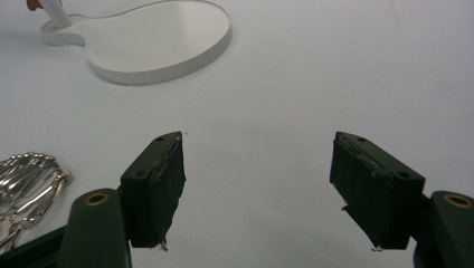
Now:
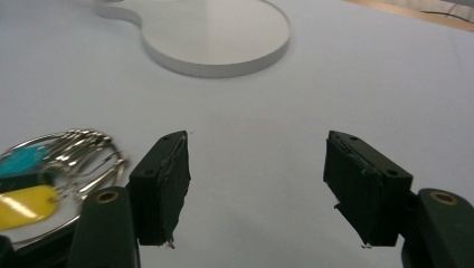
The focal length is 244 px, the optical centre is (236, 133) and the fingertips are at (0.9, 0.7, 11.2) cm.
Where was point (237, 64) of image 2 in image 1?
[178, 64]
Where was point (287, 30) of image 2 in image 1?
[227, 20]
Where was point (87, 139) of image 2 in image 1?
[28, 161]
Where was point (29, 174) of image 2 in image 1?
out of view
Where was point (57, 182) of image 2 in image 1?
out of view
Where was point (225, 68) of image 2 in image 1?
[167, 71]
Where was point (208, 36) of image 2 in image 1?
[149, 43]
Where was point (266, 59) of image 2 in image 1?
[208, 55]
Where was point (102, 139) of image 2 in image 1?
[43, 159]
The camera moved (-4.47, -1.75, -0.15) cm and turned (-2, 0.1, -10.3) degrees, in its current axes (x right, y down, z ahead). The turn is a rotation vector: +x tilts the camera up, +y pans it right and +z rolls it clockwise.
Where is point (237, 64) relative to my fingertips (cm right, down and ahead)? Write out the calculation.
In image 1: (178, 64)
Lens distortion: small
With the camera's turn undone = (178, 64) rotated by (2, -0.1, 10.3) degrees = (191, 45)
Parallax in x = 191 - 237 = -46 px
Pixels from centre = 191 - 236 = -45 px
Depth = (focal length * move right - pixels from centre * move ahead) / parallax = (244 * (-4.47) - (-45) * (-0.15)) / (-46) = (-1090.68 - 6.75) / (-46) = -1097.43 / (-46) = 23.9 cm
Right of the camera = (x - centre x) * depth / focal length = (237 - 236) * 23.9 / 244 = 0.1 cm
Down from the camera = (y - centre y) * depth / focal length = (64 - 133) * 23.9 / 244 = -6.8 cm
Offset = (right, down, depth) - fingertips = (0.1, -6.8, 23.9) - (0.9, 0.7, 11.2) = (-0.8, -7.5, 12.7) cm
Between the fingers? no
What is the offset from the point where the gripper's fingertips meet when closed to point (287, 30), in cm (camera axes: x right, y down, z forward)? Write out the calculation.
In image 1: (227, 20)
Lens distortion: small
With the camera's turn undone = (227, 20) rotated by (2, -0.1, 10.3) degrees = (248, 10)
Parallax in x = 248 - 287 = -39 px
Pixels from centre = 248 - 236 = 12 px
Depth = (focal length * move right - pixels from centre * move ahead) / parallax = (244 * (-4.47) - 12 * (-0.15)) / (-39) = (-1090.68 - (-1.8)) / (-39) = -1088.88 / (-39) = 27.9 cm
Right of the camera = (x - centre x) * depth / focal length = (287 - 236) * 27.9 / 244 = 5.8 cm
Down from the camera = (y - centre y) * depth / focal length = (30 - 133) * 27.9 / 244 = -11.8 cm
Offset = (right, down, depth) - fingertips = (5.8, -11.8, 27.9) - (0.9, 0.7, 11.2) = (4.9, -12.5, 16.7) cm
Between the fingers? no
